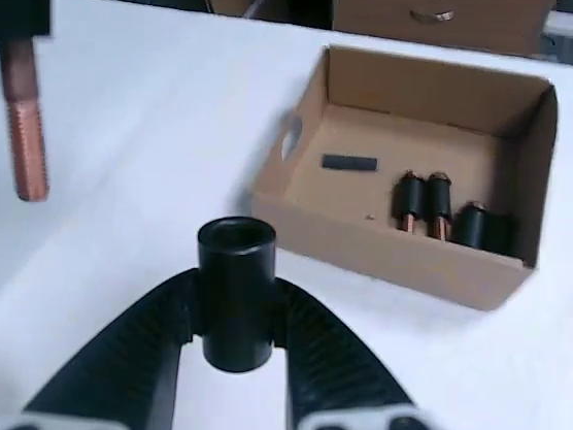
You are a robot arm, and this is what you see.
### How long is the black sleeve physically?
4.6 cm.

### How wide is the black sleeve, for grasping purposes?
2.4 cm.

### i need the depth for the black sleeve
12.7 cm.

